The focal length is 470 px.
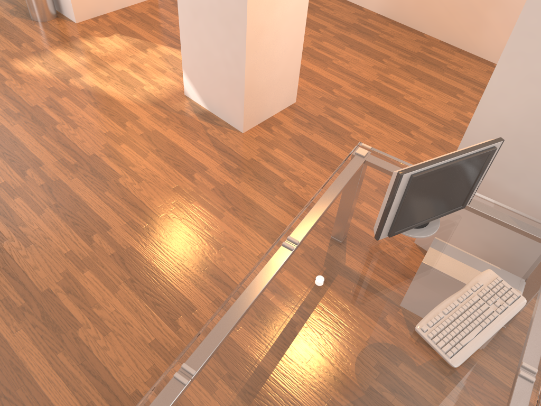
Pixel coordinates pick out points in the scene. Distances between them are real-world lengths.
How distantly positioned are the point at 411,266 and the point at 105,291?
65.0 inches

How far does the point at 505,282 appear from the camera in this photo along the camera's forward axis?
1863 millimetres

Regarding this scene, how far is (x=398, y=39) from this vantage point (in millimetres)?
4889

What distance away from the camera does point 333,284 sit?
1.83m

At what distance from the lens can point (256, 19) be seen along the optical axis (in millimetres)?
3047

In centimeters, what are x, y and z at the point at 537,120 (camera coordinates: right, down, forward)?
(117, -36, 206)

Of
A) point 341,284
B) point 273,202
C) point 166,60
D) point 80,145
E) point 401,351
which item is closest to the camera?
point 401,351

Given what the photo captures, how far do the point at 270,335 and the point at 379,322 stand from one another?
0.41 metres

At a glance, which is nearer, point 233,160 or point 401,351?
point 401,351

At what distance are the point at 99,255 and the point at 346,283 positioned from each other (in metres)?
1.60

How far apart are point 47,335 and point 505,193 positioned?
2.43m

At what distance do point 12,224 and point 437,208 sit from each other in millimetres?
2454

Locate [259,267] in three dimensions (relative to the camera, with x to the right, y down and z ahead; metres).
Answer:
(-0.05, 0.26, 1.87)

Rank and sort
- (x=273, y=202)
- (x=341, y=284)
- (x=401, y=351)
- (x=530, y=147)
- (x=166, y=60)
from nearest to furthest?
(x=401, y=351), (x=341, y=284), (x=530, y=147), (x=273, y=202), (x=166, y=60)

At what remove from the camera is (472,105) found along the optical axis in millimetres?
4129

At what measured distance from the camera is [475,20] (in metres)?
4.60

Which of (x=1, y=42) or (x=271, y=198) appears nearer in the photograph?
(x=271, y=198)

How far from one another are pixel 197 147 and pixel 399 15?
3.03 meters

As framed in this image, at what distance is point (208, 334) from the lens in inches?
65.0

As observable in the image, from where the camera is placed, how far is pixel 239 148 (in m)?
3.51

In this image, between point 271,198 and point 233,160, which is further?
point 233,160

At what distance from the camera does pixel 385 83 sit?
428 cm

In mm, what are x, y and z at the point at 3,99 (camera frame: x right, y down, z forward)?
(-2126, -826, 3729)
